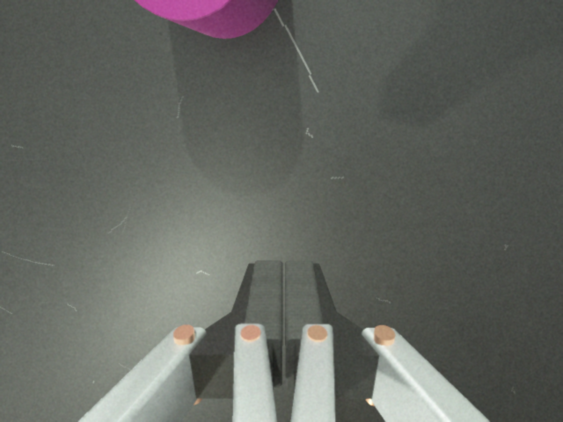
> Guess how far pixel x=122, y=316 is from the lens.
It's about 21.2 cm away.
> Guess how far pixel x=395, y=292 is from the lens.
It's about 16.5 cm away.
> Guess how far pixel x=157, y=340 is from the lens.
It's about 21.6 cm away.
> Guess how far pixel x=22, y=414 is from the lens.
It's about 29.3 cm away.
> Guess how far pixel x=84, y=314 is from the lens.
It's about 21.9 cm away.
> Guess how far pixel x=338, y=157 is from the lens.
It's about 14.2 cm away.
